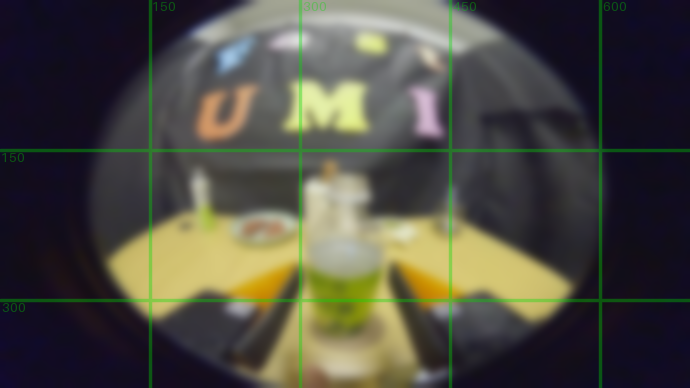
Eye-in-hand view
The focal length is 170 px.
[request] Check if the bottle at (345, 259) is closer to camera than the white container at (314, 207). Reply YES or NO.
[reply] YES
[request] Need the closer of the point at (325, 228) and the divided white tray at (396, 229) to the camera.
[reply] The point at (325, 228)
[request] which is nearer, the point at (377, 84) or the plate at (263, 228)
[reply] The plate at (263, 228)
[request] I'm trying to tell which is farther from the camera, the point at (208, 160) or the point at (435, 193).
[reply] The point at (435, 193)
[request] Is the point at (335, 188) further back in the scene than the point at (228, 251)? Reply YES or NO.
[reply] NO
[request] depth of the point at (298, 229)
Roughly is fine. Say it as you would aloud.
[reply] Fifty centimetres
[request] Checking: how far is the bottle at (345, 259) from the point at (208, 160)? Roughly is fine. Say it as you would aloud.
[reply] Seventy-eight centimetres
